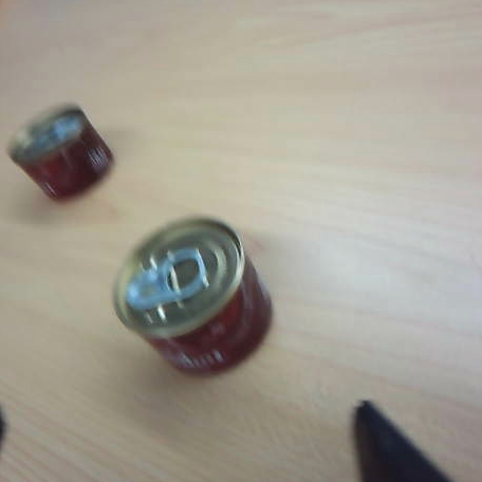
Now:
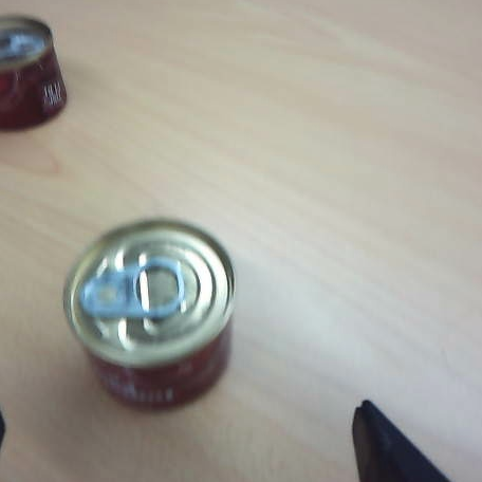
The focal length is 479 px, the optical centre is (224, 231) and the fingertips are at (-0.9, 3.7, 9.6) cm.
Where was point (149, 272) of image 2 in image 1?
[176, 265]
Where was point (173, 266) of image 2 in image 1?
[193, 254]
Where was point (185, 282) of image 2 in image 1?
[206, 264]
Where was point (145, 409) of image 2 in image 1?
[206, 374]
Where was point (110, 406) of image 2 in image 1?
[180, 378]
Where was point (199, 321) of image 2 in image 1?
[219, 290]
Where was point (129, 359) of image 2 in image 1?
[168, 333]
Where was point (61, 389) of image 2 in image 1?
[141, 375]
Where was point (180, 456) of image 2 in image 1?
[242, 403]
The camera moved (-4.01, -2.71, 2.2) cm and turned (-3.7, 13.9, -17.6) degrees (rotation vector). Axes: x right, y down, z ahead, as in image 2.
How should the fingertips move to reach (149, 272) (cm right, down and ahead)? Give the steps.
In image 1: (176, 265)
Lens distortion: small
Corrected for the turn = (176, 265) rotated by (3.7, -13.9, 17.6) degrees = (51, 200)
Parallax in x = 51 - 149 = -98 px
Pixels from centre = 51 - 224 = -173 px
Depth = (focal length * move right - pixels from centre * move ahead) / parallax = (479 * (-4.01) - (-173) * 2.2) / (-98) = (-1920.79 - (-380.6)) / (-98) = -1540.19 / (-98) = 15.7 cm
Right of the camera = (x - centre x) * depth / focal length = (149 - 224) * 15.7 / 479 = -2.5 cm
Down from the camera = (y - centre y) * depth / focal length = (272 - 231) * 15.7 / 479 = 1.3 cm
Offset = (right, down, depth) - fingertips = (-2.5, 1.3, 15.7) - (-0.9, 3.7, 9.6) = (-1.6, -2.4, 6.1) cm
Between the fingers? no
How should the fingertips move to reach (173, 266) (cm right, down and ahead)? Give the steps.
In image 1: (193, 254)
Lens distortion: small
Corrected for the turn = (193, 254) rotated by (3.7, -13.9, 17.6) degrees = (73, 194)
Parallax in x = 73 - 173 = -100 px
Pixels from centre = 73 - 224 = -151 px
Depth = (focal length * move right - pixels from centre * move ahead) / parallax = (479 * (-4.01) - (-151) * 2.2) / (-100) = (-1920.79 - (-332.2)) / (-100) = -1588.59 / (-100) = 15.9 cm
Right of the camera = (x - centre x) * depth / focal length = (173 - 224) * 15.9 / 479 = -1.7 cm
Down from the camera = (y - centre y) * depth / focal length = (266 - 231) * 15.9 / 479 = 1.2 cm
Offset = (right, down, depth) - fingertips = (-1.7, 1.2, 15.9) - (-0.9, 3.7, 9.6) = (-0.8, -2.5, 6.3) cm
Between the fingers? no
